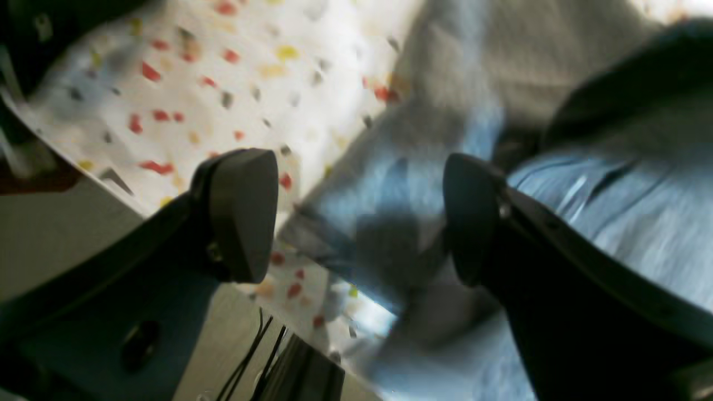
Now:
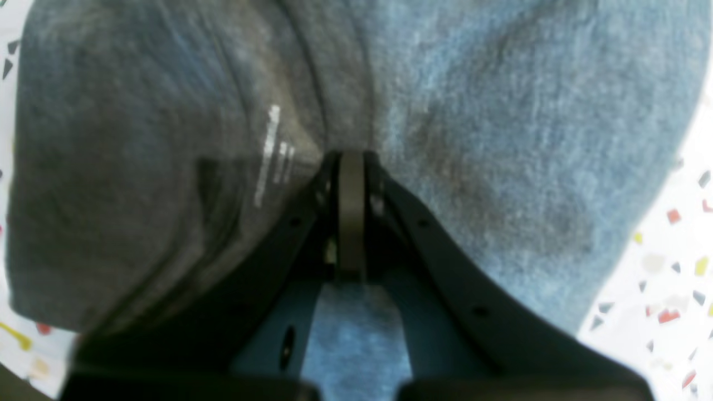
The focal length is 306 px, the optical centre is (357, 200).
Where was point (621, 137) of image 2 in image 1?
out of view
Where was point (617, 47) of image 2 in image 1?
out of view
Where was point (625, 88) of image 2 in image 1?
out of view
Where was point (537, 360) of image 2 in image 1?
on the gripper
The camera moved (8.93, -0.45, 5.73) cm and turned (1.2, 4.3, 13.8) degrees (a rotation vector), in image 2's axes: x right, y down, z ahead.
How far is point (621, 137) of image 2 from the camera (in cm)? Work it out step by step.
Same point in image 1: out of view, so can't triangulate
Estimated depth ≈ 12.5 cm
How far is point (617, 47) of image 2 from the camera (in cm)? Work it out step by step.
Same point in image 1: out of view, so can't triangulate
Estimated depth ≈ 11.7 cm
